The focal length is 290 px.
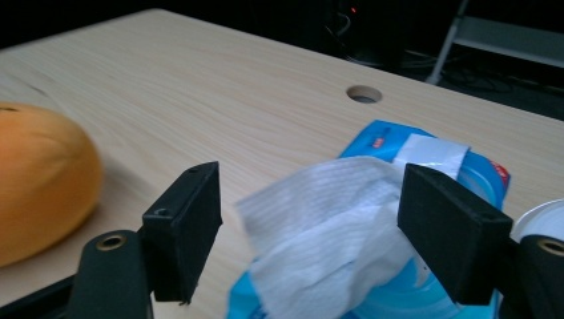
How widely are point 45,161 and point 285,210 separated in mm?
162

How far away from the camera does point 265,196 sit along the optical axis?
14.0cm

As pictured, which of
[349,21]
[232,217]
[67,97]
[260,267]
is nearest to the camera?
[260,267]

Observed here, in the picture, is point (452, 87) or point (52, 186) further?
point (452, 87)

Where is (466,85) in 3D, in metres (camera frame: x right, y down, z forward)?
(1.182, -0.472, 1.839)

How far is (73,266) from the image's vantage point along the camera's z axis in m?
0.213

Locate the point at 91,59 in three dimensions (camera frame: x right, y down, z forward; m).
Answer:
(-0.312, -0.164, 0.470)

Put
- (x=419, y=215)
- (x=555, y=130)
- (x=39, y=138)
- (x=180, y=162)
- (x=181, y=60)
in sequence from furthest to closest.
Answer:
(x=181, y=60), (x=555, y=130), (x=180, y=162), (x=39, y=138), (x=419, y=215)

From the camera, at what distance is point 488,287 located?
0.221 ft

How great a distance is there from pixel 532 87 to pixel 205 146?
7.545ft

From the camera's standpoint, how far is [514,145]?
32.1cm

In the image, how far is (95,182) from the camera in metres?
0.223

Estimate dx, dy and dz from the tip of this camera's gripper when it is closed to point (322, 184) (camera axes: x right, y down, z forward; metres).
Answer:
(0.011, 0.006, 0.032)

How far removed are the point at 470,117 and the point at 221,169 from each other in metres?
0.312

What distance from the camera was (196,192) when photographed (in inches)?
3.02

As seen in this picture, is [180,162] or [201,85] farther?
[201,85]

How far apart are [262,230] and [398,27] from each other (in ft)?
5.719

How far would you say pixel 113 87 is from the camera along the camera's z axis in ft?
1.327

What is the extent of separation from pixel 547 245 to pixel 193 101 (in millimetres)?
374

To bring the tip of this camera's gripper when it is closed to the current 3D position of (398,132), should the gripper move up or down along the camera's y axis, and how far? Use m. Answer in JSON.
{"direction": "up", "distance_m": 0.026}

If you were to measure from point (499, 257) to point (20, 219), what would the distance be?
242 millimetres

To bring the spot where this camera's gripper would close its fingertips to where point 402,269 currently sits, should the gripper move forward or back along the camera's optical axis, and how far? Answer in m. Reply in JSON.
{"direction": "forward", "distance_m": 0.022}

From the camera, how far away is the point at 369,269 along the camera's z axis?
118 mm

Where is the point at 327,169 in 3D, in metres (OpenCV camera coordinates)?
(0.023, 0.005, 0.145)

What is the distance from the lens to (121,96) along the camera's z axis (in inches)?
15.24

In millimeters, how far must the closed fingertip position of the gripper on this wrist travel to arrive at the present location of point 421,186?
42

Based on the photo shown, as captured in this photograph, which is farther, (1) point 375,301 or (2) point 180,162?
(2) point 180,162
